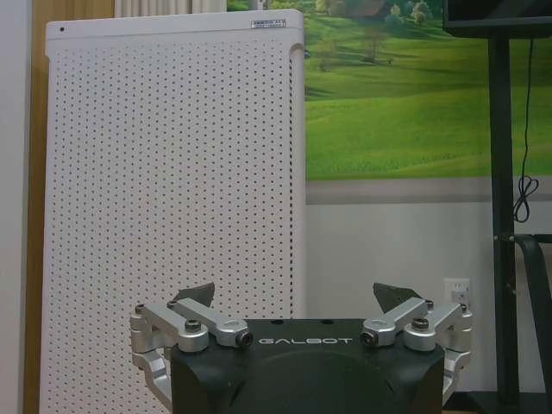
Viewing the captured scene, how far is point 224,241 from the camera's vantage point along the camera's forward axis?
2.170 ft

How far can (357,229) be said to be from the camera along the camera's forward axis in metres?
1.154

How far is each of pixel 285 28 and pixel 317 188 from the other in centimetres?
58.6

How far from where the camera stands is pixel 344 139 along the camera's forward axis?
45.91 inches

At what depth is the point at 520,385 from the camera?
1.084 m

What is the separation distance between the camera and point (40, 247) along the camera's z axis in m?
0.771

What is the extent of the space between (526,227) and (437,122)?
17.65 inches

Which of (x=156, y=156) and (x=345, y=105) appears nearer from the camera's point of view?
(x=156, y=156)

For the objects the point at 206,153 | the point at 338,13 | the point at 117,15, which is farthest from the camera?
the point at 338,13

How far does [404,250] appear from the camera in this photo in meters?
1.137

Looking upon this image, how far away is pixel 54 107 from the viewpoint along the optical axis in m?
0.702

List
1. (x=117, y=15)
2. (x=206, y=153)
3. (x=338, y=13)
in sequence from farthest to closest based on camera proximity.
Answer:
(x=338, y=13)
(x=117, y=15)
(x=206, y=153)

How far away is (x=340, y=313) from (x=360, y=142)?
0.584 m

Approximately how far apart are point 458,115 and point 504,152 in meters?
0.218

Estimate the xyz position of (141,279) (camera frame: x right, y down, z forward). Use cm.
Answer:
(-26.6, 13.2, 67.2)

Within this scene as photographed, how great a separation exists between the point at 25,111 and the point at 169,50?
36.0cm

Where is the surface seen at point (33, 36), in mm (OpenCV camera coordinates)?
(-554, -404, 770)

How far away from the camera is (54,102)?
27.65 inches

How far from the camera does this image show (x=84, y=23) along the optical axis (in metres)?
0.700

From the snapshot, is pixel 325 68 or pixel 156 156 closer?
pixel 156 156

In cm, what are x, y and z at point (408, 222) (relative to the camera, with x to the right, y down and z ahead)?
(44.4, 3.2, 113.9)

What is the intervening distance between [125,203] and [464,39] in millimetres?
1190

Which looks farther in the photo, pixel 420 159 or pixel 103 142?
pixel 420 159
